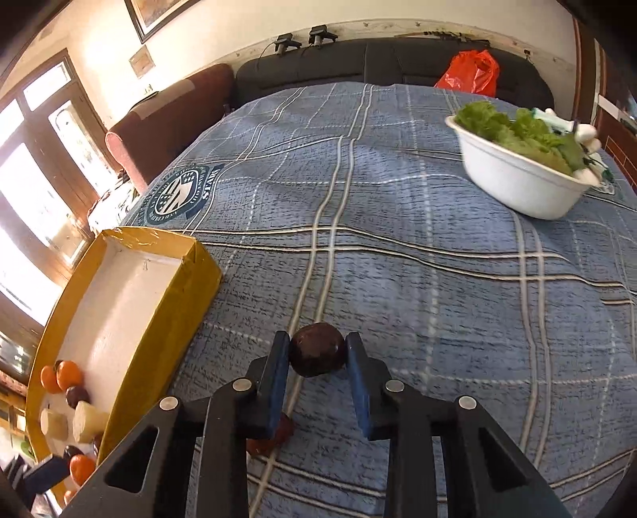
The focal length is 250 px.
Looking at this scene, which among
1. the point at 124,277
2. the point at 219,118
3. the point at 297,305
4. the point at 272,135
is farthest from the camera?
the point at 219,118

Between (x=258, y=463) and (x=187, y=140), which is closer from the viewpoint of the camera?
(x=258, y=463)

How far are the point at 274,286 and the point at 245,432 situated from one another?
11.3 centimetres

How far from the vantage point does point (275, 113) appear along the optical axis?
14.46 inches

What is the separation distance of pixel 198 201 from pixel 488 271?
30.1cm

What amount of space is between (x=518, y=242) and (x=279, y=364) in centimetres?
16.8

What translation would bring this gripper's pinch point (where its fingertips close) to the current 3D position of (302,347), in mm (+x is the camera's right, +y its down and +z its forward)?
(-7, -2, -15)

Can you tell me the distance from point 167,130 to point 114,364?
1.333m

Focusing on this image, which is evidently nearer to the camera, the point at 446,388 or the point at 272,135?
the point at 446,388

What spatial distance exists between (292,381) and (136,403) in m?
0.106

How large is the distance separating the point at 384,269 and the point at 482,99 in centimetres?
44.7

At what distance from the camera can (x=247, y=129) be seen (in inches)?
13.95

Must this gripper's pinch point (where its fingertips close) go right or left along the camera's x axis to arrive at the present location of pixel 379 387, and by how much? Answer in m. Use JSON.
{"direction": "right", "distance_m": 0.022}

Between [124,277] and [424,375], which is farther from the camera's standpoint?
[124,277]

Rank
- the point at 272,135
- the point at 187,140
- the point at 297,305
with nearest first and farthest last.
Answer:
the point at 297,305
the point at 272,135
the point at 187,140

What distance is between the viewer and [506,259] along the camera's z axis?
130 mm

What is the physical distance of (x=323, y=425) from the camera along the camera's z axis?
0.369 feet

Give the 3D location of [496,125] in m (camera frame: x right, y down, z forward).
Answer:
(0.144, -0.119, 0.126)

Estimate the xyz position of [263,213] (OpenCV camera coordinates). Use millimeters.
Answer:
(-45, -54, 207)

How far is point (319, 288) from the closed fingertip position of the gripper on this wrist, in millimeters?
41

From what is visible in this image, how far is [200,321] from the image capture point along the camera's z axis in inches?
6.40

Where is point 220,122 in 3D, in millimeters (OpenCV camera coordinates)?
(-205, -333, 429)

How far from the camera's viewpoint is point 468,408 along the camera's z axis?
61 millimetres

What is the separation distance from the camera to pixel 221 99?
120.3cm

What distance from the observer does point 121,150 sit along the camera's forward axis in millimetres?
811

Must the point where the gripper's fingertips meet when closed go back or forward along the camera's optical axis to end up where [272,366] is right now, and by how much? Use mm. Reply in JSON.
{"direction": "back", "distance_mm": 38}

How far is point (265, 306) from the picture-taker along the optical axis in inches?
6.37
